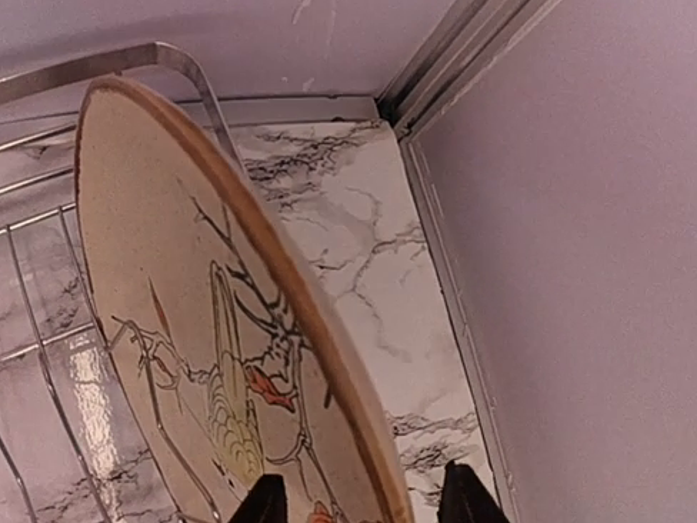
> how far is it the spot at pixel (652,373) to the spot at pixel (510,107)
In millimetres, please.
183
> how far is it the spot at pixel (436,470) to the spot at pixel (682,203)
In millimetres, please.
206
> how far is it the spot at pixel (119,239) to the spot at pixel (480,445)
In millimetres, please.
249
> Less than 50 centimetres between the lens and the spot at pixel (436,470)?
Yes
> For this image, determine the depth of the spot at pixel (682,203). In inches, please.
7.9
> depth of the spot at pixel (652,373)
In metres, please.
0.225
